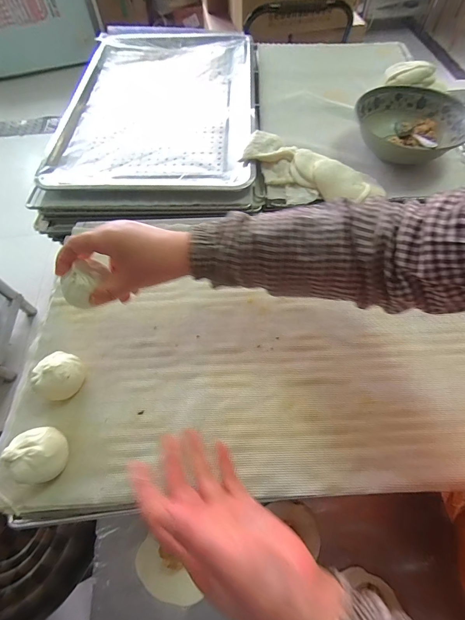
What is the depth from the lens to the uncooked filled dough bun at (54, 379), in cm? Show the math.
Edges: (30, 376), (86, 376)
Actual size across the line of sight ≈ 6.5 cm
Size in the image = 86 - 30 = 56 px
Focal length ≈ 300 px
Distance = focal length × actual size / size in the image = 300 × 6.5 / 56 = 34.8 cm
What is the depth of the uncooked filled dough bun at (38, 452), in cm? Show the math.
Edges: (0, 455), (68, 455)
Actual size across the line of sight ≈ 7.1 cm
Size in the image = 68 - 0 = 68 px
Distance = focal length × actual size / size in the image = 300 × 7.1 / 68 = 31.3 cm
